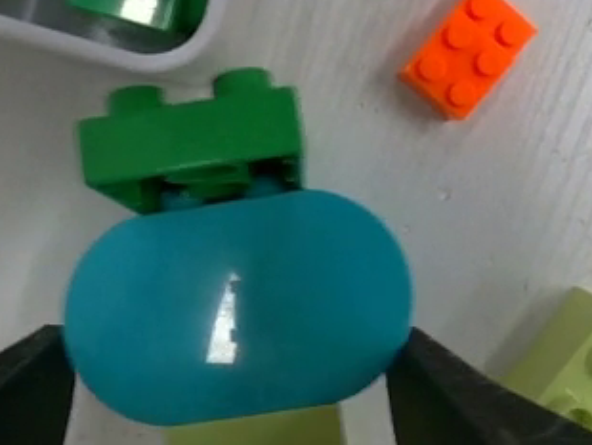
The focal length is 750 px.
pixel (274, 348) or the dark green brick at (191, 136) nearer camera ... the dark green brick at (191, 136)
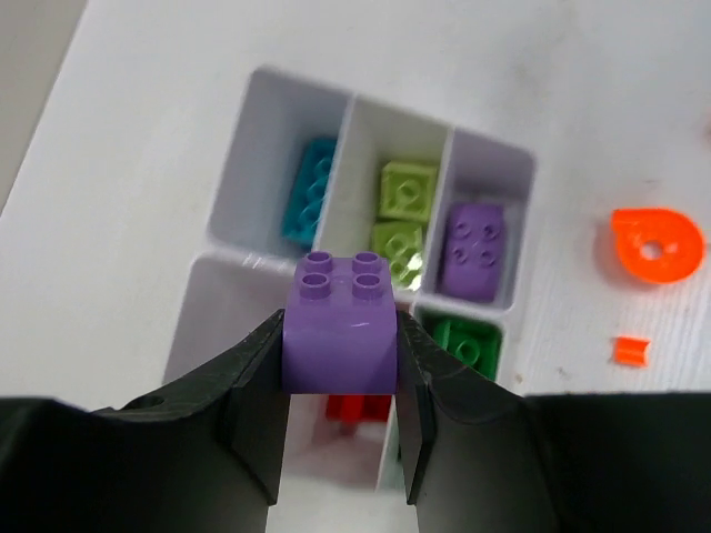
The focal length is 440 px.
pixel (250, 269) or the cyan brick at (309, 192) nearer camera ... pixel (250, 269)
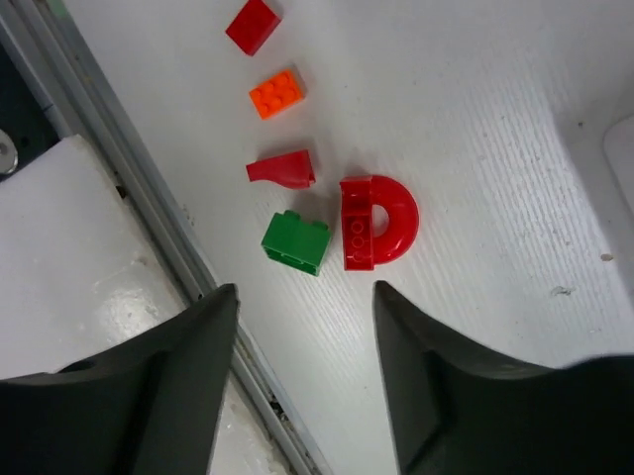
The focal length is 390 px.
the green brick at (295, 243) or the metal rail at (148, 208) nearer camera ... the green brick
